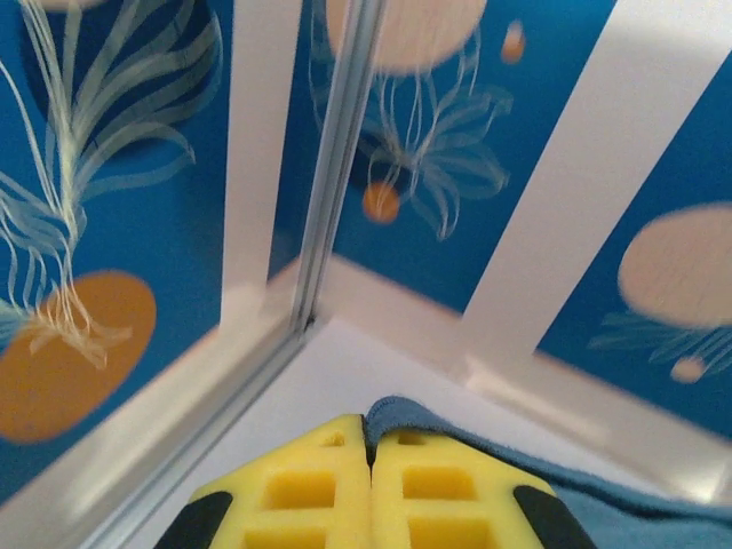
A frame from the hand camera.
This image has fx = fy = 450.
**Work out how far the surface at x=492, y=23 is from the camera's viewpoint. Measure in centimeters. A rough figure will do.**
53 centimeters

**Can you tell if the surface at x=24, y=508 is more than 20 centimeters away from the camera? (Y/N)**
Y

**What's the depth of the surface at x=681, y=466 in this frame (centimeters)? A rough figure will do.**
70 centimeters

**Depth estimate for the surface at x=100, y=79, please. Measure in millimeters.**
300 millimeters

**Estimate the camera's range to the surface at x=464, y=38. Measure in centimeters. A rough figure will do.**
55 centimeters

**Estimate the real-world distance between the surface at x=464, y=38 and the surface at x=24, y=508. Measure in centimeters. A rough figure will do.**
68 centimeters

